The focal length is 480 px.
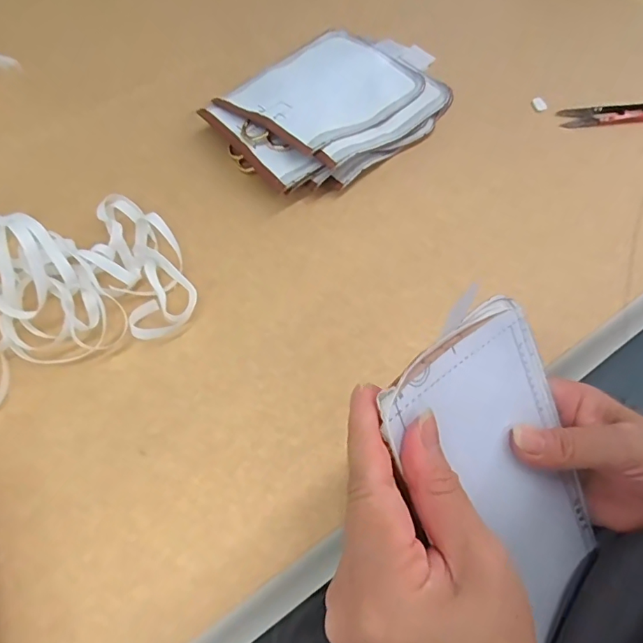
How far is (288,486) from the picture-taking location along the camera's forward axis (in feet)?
1.081

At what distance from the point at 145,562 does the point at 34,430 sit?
125 mm

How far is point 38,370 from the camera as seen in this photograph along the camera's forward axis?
1.168 ft

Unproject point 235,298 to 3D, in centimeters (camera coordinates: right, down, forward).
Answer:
(-7.0, -1.9, 39.2)

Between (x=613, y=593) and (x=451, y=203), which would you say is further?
(x=451, y=203)

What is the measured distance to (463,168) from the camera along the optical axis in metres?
0.458

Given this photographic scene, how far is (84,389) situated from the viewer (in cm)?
35.4

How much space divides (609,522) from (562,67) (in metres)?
0.800

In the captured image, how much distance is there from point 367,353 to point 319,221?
132mm

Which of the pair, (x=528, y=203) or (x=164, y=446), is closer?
(x=164, y=446)

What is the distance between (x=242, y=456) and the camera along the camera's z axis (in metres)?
0.339

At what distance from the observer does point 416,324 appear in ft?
1.274

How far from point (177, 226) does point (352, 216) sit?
156 millimetres

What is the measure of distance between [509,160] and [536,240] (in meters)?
0.095

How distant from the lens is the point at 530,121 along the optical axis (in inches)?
18.94

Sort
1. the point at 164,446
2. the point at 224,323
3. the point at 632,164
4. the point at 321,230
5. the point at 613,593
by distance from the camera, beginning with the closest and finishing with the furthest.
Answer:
the point at 613,593 < the point at 164,446 < the point at 224,323 < the point at 321,230 < the point at 632,164

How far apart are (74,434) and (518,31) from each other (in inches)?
35.45

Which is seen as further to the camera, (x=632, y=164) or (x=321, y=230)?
(x=632, y=164)

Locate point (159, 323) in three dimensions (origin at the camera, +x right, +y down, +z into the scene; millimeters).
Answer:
(-127, 2, 374)

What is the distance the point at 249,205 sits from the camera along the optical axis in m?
0.432

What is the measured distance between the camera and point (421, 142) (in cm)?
46.5

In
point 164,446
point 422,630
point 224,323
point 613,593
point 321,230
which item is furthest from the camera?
point 321,230

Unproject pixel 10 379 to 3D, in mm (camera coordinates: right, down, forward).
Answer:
(-230, 43, 352)
